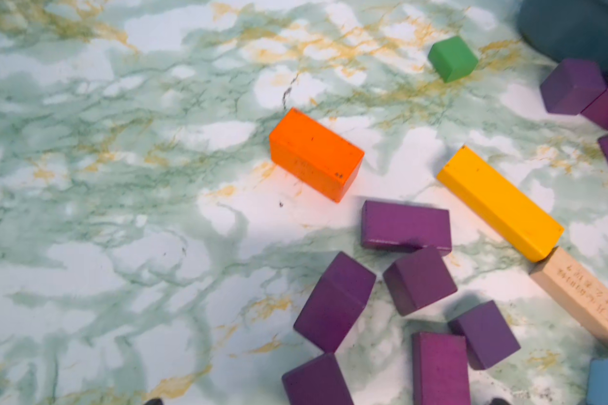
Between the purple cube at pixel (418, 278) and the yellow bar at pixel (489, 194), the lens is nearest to the purple cube.
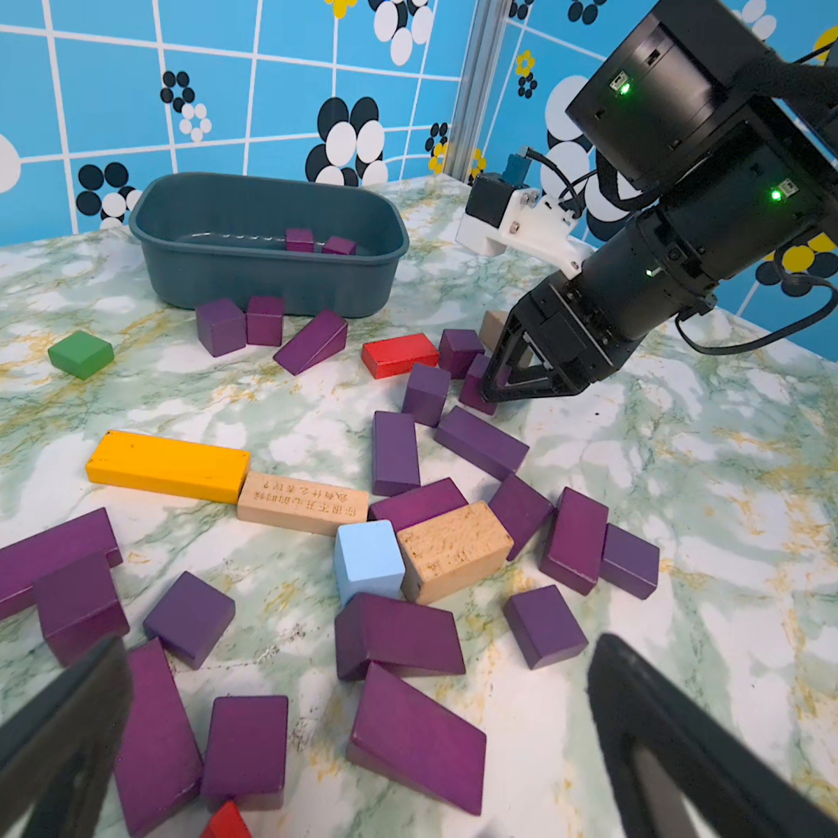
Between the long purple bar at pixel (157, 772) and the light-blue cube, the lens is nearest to the long purple bar.
